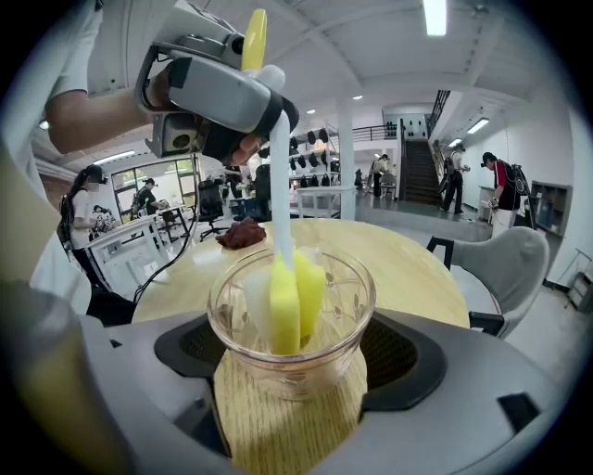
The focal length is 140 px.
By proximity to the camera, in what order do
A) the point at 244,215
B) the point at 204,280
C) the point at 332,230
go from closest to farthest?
the point at 204,280 → the point at 332,230 → the point at 244,215

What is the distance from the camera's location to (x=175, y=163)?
391.3cm

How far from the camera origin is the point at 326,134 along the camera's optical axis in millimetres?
2082

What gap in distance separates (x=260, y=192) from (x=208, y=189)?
1399 mm

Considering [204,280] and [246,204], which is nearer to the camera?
[204,280]

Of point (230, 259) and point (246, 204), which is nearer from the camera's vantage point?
point (230, 259)

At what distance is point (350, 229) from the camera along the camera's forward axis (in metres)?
0.390

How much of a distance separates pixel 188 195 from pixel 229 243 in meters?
6.136

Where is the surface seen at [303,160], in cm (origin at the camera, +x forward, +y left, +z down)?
(256.6, -15.1, -156.4)

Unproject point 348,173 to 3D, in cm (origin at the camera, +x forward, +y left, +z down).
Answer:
(263.1, -108.7, -133.4)

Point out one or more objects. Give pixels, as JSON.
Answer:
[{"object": "upright clear glass cup", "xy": [236, 321]}]

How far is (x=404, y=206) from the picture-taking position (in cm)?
281.8

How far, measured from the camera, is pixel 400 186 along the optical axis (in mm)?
3494

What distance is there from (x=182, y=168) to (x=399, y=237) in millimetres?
6556

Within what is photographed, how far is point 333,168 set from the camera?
2680mm

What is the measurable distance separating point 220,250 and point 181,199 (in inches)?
237.01

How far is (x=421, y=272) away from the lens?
0.184 meters

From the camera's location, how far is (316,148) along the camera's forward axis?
7.598 feet
